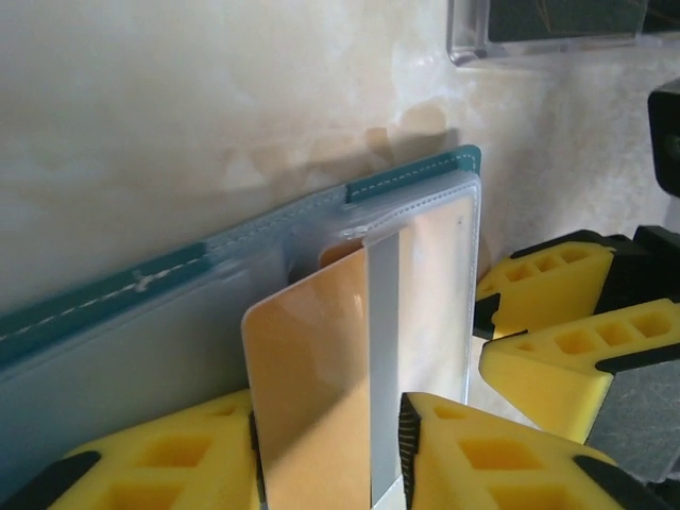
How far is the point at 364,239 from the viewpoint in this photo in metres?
0.09

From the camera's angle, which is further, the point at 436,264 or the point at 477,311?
the point at 477,311

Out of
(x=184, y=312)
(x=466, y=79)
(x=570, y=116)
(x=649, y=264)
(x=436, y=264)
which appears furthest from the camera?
(x=570, y=116)

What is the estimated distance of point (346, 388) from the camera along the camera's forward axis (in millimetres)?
95

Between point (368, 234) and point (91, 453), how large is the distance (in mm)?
64

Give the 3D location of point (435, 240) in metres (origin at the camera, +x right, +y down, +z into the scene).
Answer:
(0.027, -0.005, 0.111)

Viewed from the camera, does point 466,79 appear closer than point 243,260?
No

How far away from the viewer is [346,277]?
87mm

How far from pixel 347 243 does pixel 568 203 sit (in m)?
0.21

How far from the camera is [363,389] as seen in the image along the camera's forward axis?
100mm

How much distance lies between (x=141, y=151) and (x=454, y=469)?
7.3cm

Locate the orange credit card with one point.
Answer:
[308,405]

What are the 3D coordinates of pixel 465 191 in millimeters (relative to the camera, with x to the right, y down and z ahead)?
(38, -19, 118)

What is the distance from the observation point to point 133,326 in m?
0.08

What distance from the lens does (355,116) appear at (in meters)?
0.11

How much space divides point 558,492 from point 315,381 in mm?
45

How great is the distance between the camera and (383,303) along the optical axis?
0.10 meters

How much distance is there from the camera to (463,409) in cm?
8.0
